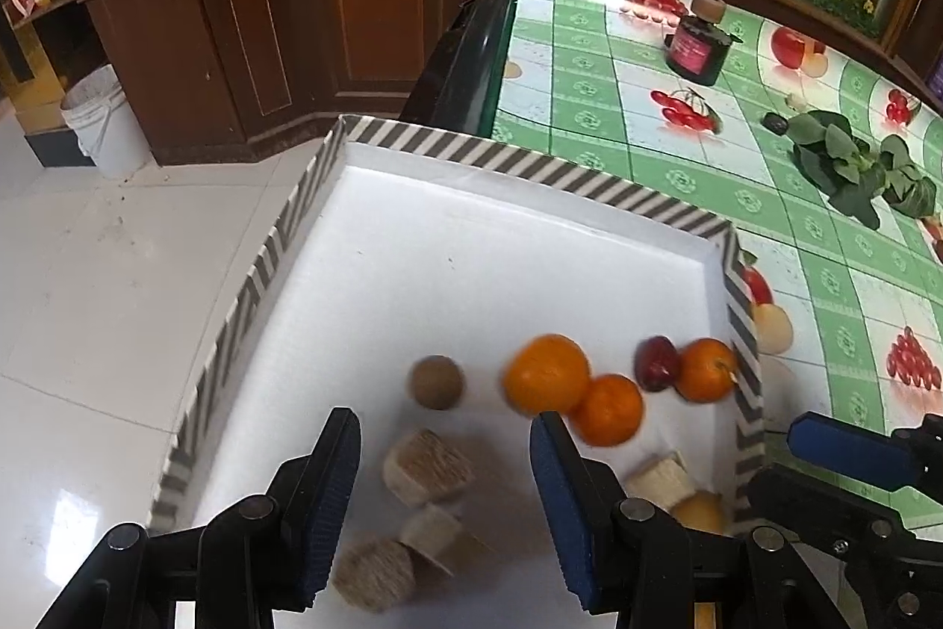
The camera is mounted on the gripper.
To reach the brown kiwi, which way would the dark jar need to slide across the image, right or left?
Left
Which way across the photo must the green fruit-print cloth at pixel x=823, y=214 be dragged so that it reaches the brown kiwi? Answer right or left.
Left
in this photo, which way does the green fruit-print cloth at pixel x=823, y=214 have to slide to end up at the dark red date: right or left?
Left
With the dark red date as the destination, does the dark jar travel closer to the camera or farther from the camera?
Closer
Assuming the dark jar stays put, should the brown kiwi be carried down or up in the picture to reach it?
Up
